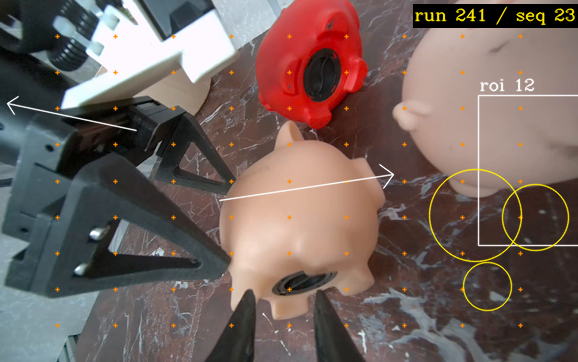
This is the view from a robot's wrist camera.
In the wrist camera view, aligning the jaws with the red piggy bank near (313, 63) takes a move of 26 millimetres to the right and 96 millimetres up.
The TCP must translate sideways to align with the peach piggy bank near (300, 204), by 9 millimetres to the right.
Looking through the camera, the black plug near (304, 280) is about 123 millimetres away.
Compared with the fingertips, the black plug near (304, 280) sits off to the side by 13 millimetres to the right.
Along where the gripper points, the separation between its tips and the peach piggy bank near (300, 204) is 32 millimetres.
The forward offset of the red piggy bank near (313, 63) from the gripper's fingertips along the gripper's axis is 152 millimetres.
